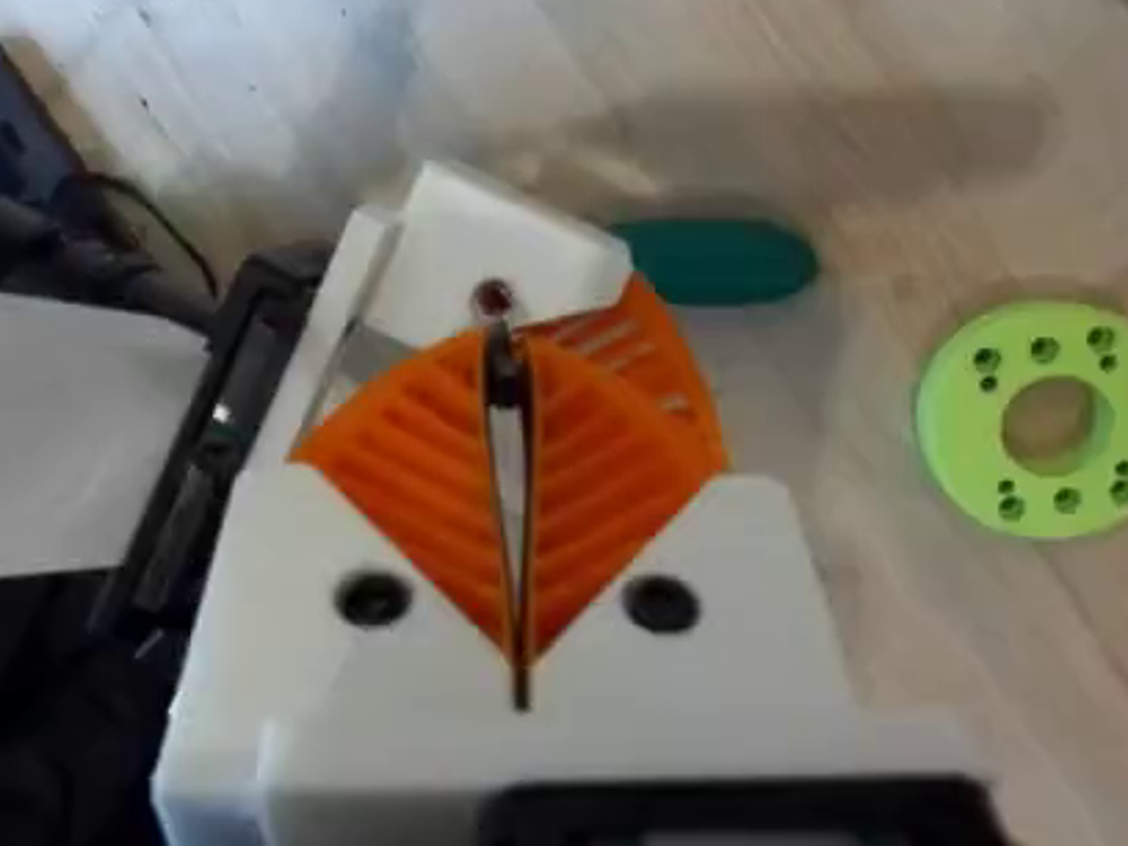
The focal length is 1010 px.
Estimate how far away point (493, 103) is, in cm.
39.5
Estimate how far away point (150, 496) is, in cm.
22.7
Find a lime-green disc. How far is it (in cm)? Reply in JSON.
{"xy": [1065, 496], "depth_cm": 37.6}
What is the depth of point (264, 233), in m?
0.424
